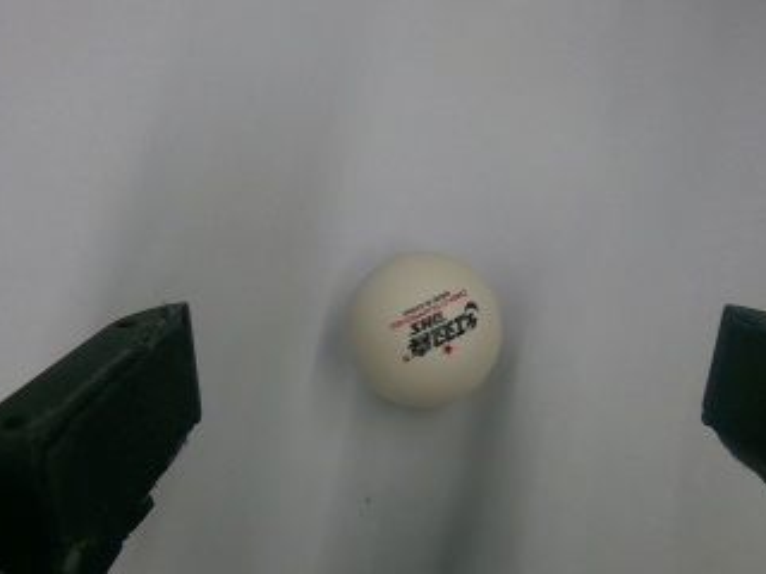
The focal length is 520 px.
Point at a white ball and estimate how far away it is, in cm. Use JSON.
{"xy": [424, 328], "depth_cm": 11.9}
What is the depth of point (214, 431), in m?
0.16
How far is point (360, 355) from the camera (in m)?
0.13
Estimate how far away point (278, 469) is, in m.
0.15
